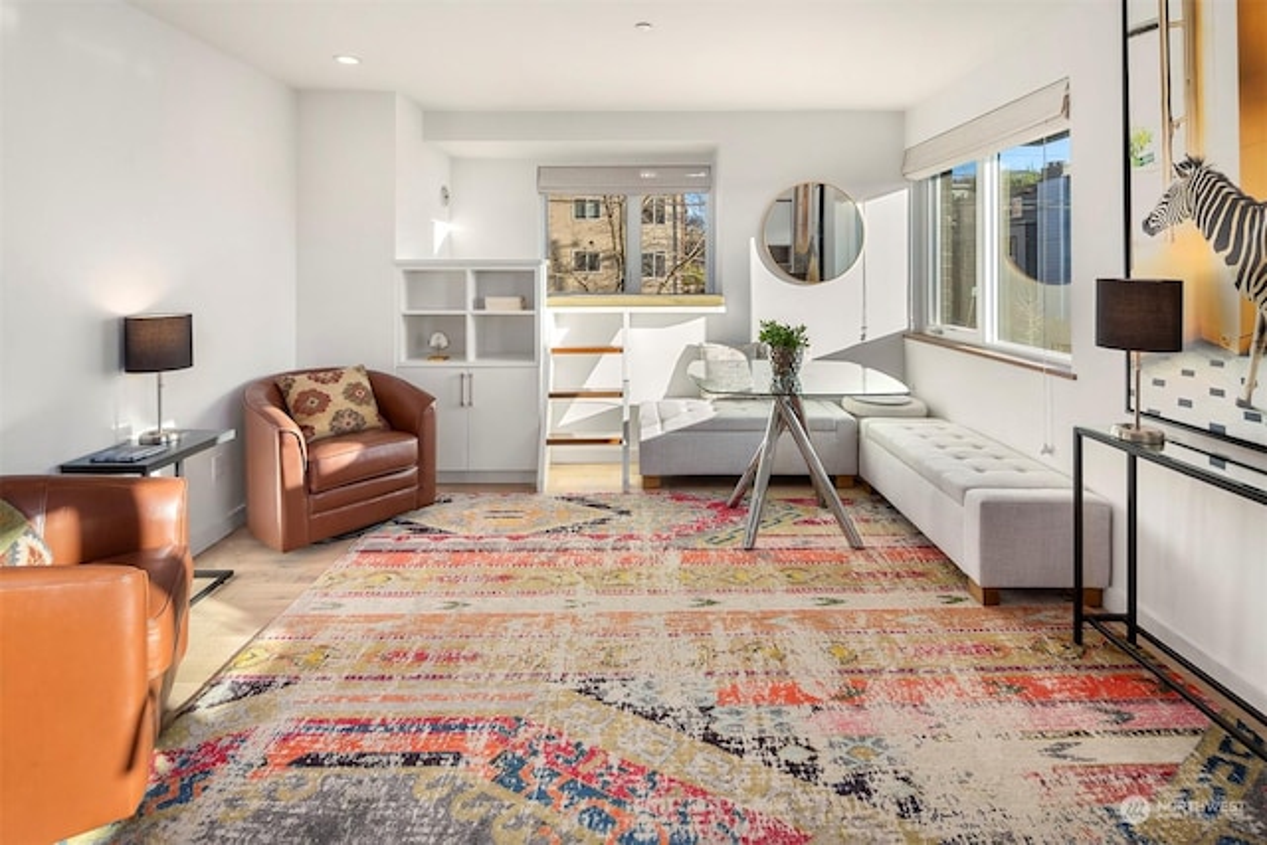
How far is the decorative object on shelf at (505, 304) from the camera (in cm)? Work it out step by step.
Edge pixels: (483, 304), (523, 304)
Actual span ≈ 26.8 cm
Apparent span = 523 - 483 = 40 px
Focal length ≈ 920 px
Distance from the camera = focal length · actual span / apparent span = 920 · 26.8 / 40 = 616.4 cm
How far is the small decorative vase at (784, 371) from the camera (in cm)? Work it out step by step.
Edge pixels: (787, 347), (787, 395)
Actual span ≈ 24.3 cm
Apparent span = 395 - 347 = 48 px
Distance from the camera = focal length · actual span / apparent span = 920 · 24.3 / 48 = 465.8 cm
